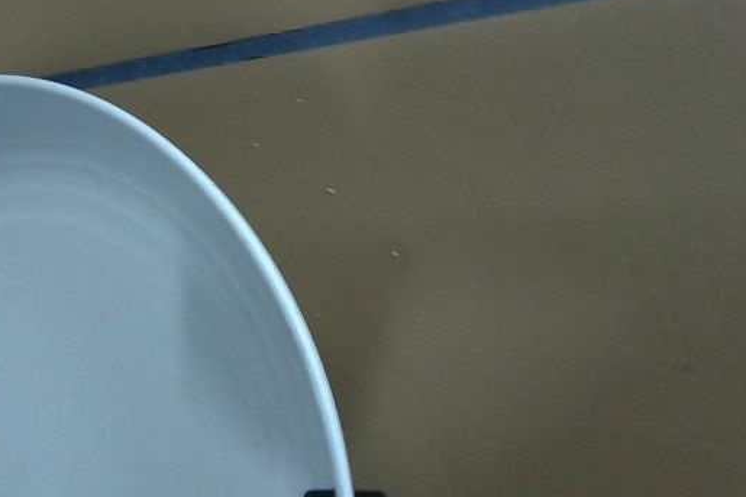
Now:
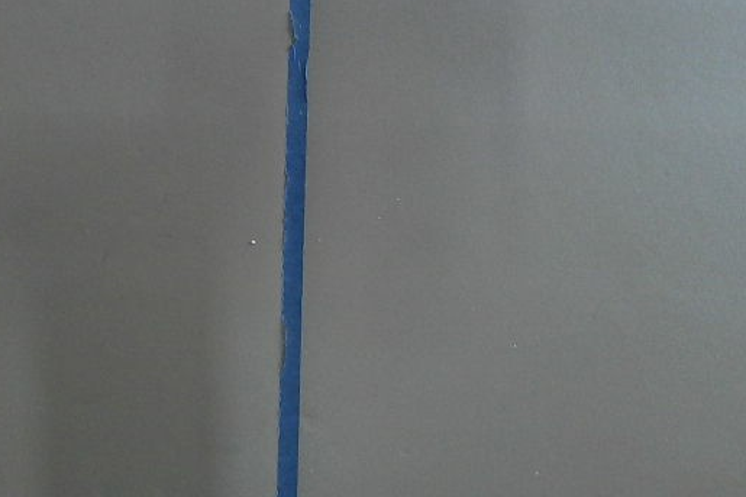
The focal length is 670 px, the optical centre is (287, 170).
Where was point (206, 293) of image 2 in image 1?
out of view
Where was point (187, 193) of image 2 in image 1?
out of view
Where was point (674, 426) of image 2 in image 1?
out of view
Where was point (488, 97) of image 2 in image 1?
out of view
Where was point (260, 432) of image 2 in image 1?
out of view
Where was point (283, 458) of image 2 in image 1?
out of view
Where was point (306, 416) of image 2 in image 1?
out of view
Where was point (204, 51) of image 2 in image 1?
out of view
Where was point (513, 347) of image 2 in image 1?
out of view
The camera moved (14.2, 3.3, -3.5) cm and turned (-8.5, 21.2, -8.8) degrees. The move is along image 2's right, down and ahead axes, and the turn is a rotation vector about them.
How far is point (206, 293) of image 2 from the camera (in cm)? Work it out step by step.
Match in image 1: out of view, so can't triangulate
Depth ≈ 32.9 cm
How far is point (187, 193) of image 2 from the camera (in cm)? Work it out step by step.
Match in image 1: out of view, so can't triangulate
Depth ≈ 32.7 cm
